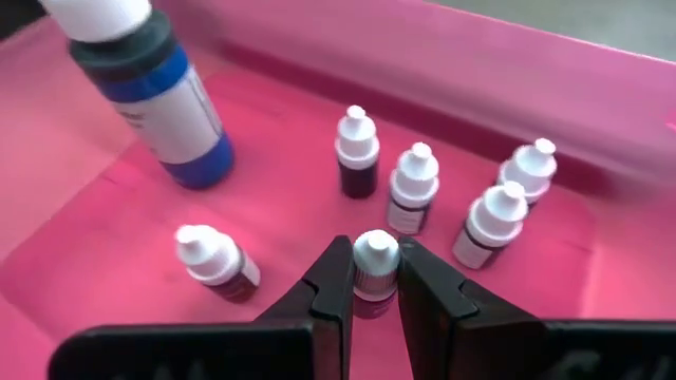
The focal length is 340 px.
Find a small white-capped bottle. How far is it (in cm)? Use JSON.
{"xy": [376, 263], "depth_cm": 9.3}
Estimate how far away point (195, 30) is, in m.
0.207
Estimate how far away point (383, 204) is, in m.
0.164
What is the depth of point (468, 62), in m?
0.146
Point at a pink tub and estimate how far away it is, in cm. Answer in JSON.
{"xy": [592, 116], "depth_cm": 13.2}
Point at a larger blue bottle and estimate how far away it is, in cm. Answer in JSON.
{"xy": [158, 78], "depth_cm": 12.2}
